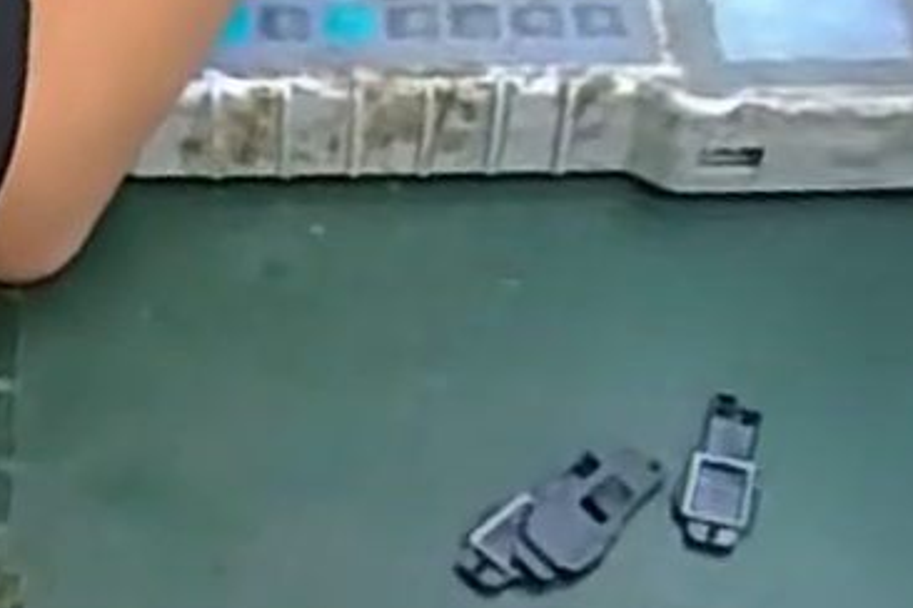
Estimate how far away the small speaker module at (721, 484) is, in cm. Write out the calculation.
Opposite edges: (748, 406), (699, 549)
Real size ~ 3.2 cm
Size in the image = sqrt((748 - 699)**2 + (549 - 406)**2) = 151 px
Focal length ~ 1920 px
Distance from the camera = focal length * real size / size in the image = 1920 * 3.2 / 151 = 40.7 cm
